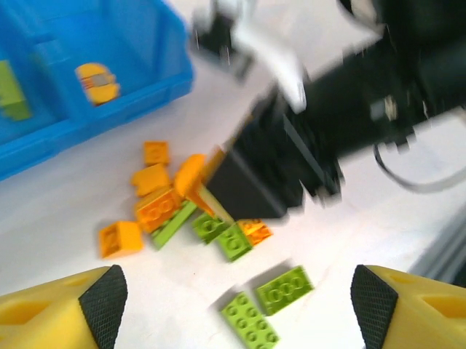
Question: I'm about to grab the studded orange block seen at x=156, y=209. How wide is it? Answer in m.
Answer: 0.035 meters

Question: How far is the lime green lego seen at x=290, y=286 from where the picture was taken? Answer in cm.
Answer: 33.0 centimeters

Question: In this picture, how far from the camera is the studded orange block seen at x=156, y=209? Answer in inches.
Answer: 12.5 inches

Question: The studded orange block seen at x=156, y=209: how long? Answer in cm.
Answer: 5.2 centimeters

